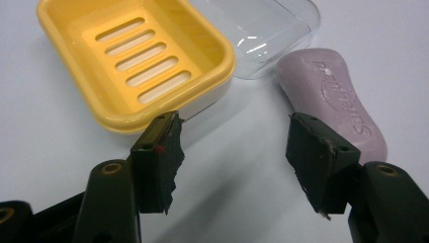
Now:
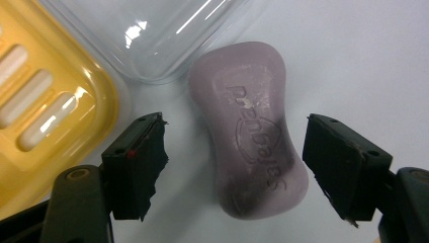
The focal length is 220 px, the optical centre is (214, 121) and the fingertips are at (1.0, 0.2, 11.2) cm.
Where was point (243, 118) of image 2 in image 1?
[325, 80]
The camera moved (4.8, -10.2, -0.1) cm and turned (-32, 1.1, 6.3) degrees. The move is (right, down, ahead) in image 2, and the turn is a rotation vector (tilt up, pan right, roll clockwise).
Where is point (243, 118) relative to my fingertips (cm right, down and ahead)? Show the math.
In image 1: (325, 80)
Lens distortion: small
Corrected for the turn = (325, 80) rotated by (32, -1.1, -6.3) degrees = (343, -98)
Disparity in y = -98 - 118 = -216 px
Pixels from centre = -98 - 121 = -219 px
Depth = (focal length * move down - pixels from centre * move ahead) / disparity = (220 * (-10.2) - (-219) * (-0.1)) / (-216) = (-2244 - 21.9) / (-216) = -2265.9 / (-216) = 10.5 cm
Right of the camera = (x - centre x) * depth / focal length = (243 - 214) * 10.5 / 220 = 1.4 cm
Down from the camera = (y - centre y) * depth / focal length = (118 - 121) * 10.5 / 220 = -0.1 cm
Offset = (right, down, depth) - fingertips = (1.4, -0.1, 10.5) - (1.0, 0.2, 11.2) = (0.4, -0.3, -0.7) cm
Between the fingers? yes
